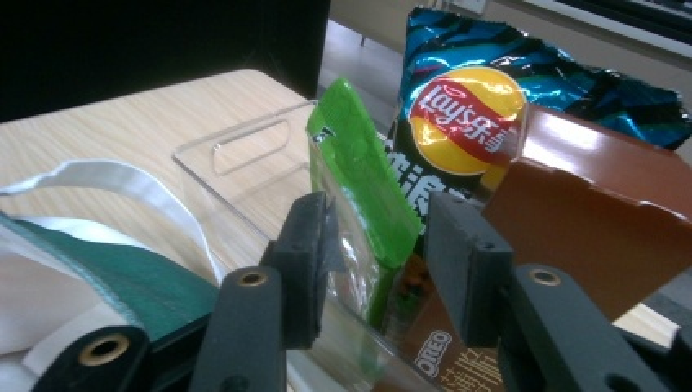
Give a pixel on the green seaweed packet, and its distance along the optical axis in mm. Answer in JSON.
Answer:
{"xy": [359, 175], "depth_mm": 161}

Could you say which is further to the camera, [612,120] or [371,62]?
[371,62]

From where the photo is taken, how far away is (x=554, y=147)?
0.336 ft

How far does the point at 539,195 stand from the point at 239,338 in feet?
0.284

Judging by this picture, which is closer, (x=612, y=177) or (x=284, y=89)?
(x=612, y=177)

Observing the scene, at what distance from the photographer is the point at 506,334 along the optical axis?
0.232ft

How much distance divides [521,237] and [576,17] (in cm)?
135.6

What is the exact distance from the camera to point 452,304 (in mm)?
84

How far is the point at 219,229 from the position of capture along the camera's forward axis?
269mm

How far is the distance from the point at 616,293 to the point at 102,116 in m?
0.470

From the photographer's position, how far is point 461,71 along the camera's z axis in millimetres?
183

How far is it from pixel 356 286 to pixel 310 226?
0.326ft

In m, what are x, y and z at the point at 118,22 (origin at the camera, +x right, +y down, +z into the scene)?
(-0.656, -0.510, 1.018)

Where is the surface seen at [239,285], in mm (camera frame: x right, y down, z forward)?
(-20, 16, 66)

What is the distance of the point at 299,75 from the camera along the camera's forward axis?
1387 mm

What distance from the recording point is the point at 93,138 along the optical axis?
365 millimetres

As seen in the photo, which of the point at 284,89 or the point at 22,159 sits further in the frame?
the point at 284,89

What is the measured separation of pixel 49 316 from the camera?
0.200 meters
